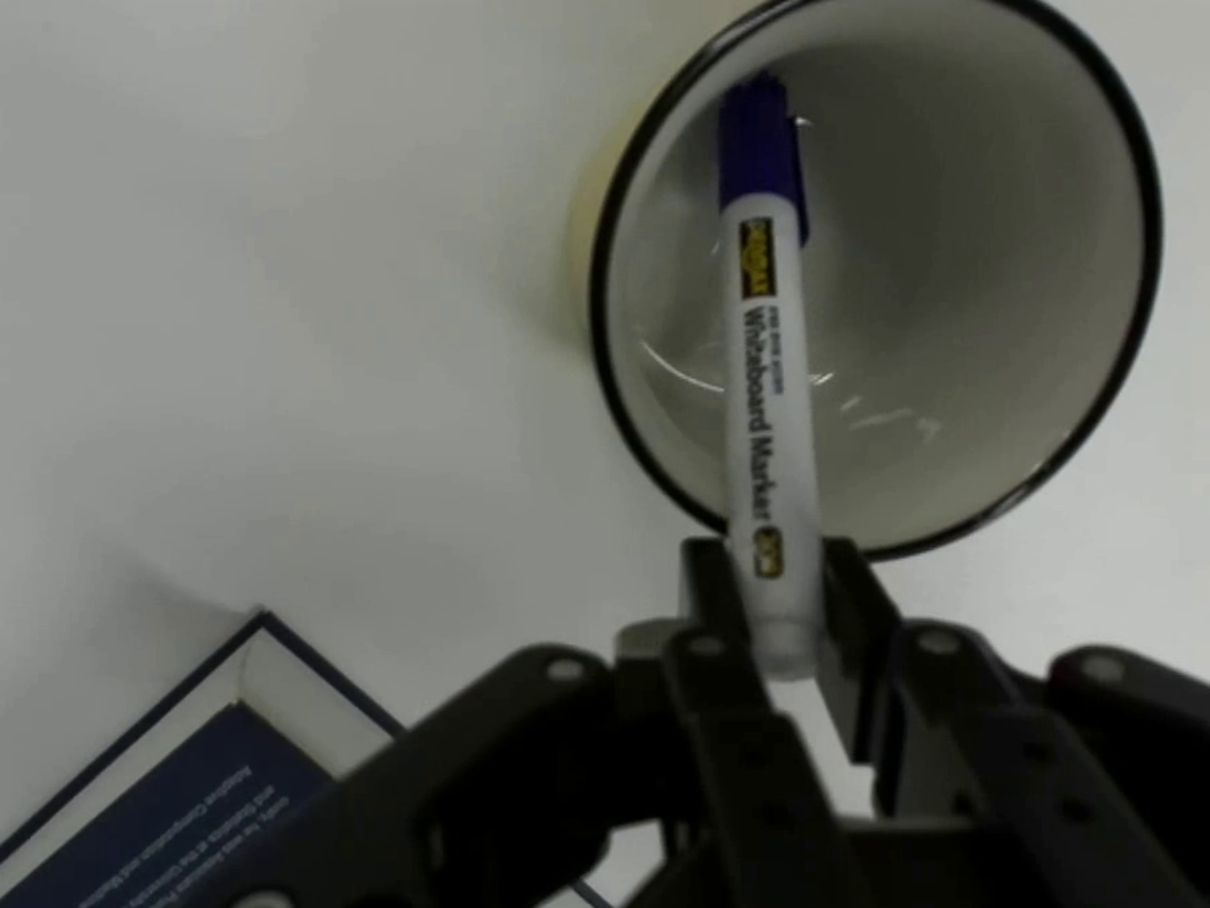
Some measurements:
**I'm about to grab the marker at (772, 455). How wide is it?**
1.4 centimeters.

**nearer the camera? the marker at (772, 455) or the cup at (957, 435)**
The marker.

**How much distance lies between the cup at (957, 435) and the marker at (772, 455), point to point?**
6.4 centimeters.

